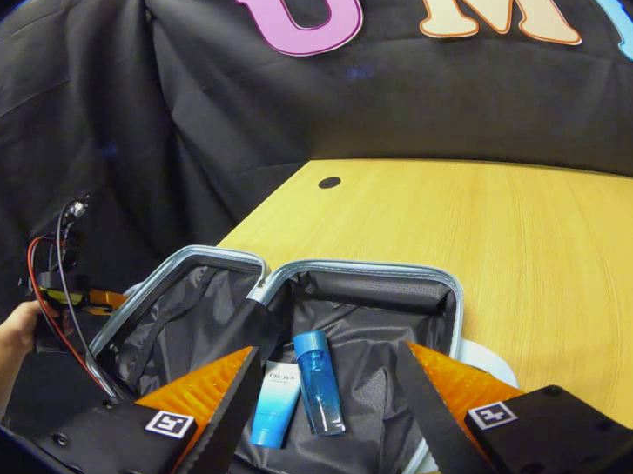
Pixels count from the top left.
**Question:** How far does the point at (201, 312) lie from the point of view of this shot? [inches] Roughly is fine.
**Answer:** Approx. 17 in.

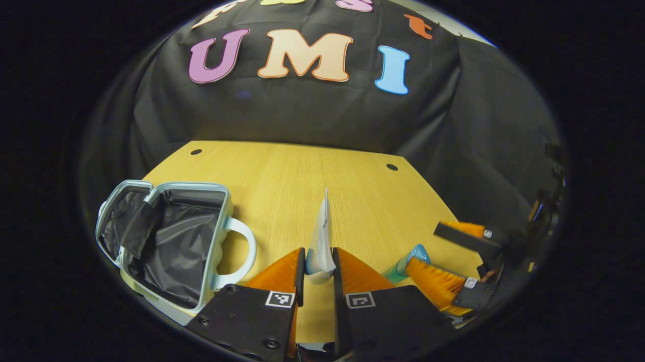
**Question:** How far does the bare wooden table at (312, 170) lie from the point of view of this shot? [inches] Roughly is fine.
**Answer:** Approx. 21 in.

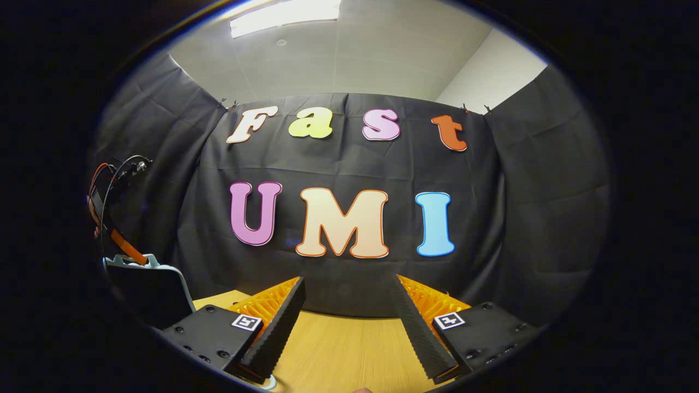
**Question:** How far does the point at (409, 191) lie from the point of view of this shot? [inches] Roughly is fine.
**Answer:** Approx. 29 in.

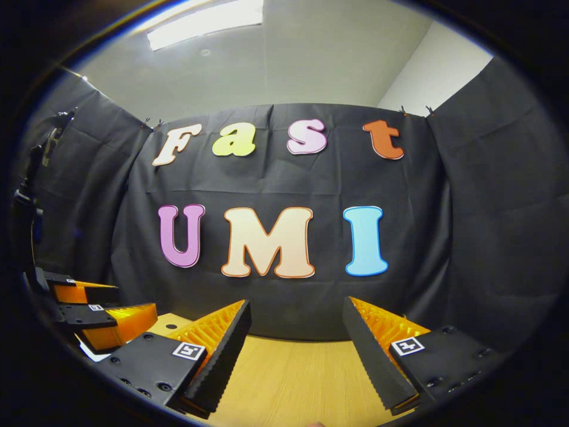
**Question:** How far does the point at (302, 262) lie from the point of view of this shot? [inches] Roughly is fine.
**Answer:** Approx. 28 in.

